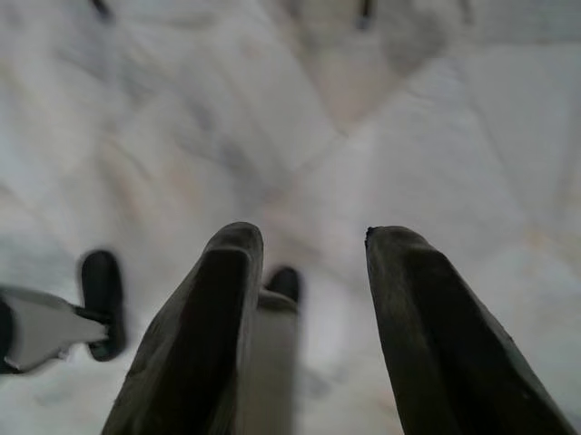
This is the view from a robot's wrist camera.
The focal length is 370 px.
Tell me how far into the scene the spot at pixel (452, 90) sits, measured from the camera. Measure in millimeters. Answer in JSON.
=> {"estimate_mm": 652}
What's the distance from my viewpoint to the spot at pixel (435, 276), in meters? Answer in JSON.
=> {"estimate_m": 0.067}
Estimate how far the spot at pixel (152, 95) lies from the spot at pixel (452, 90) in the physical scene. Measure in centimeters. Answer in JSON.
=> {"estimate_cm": 54.3}
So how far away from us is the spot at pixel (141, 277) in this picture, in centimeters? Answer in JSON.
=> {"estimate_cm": 67.6}
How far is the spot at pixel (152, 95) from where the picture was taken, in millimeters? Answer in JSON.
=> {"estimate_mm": 663}
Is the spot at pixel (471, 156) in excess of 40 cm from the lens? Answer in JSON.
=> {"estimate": true}
